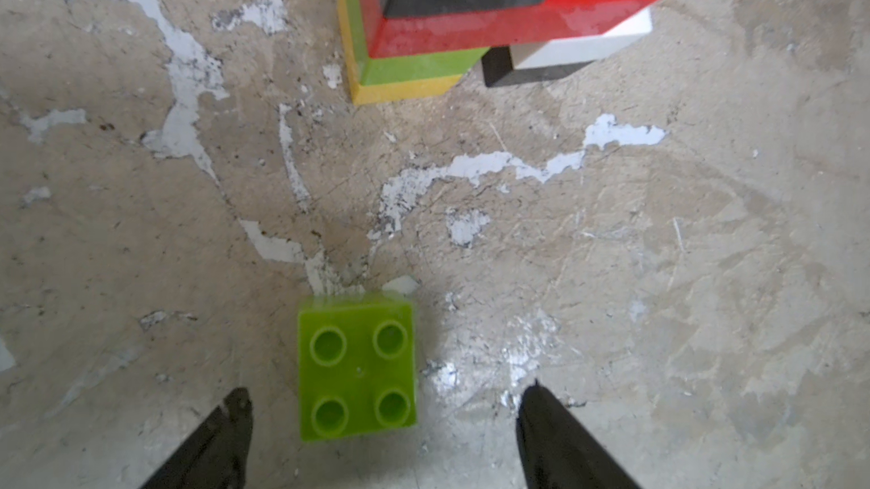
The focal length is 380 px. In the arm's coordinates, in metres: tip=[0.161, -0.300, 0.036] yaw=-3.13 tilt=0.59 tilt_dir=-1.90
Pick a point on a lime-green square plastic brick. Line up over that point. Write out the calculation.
Lime-green square plastic brick: at (356, 366)
Going straight down, the gripper lands at: (390, 401)
Gap right in the image ≈ -0.009 m
Gap up in the image ≈ 0.008 m
Image right, in the arm's axes = (cos(yaw), sin(yaw)) = (cos(-3.13), sin(-3.13)) = (-1.000, -0.012)
Image up, in the arm's axes = (-sin(yaw), cos(yaw)) = (0.012, -1.000)
Move = gap right × image right + gap up × image up = -0.009 × (-1.000, -0.012) + 0.008 × (0.012, -1.000) = (0.009, -0.008) m
Goal = tip + move = (0.161, -0.300) + (0.009, -0.008) = (0.170, -0.308) m
Distance to move = √(0.009² + (-0.008)²) = 0.012 m
Lined up before the move (within 0.02 m)? 0.012 < 0.02, so yes
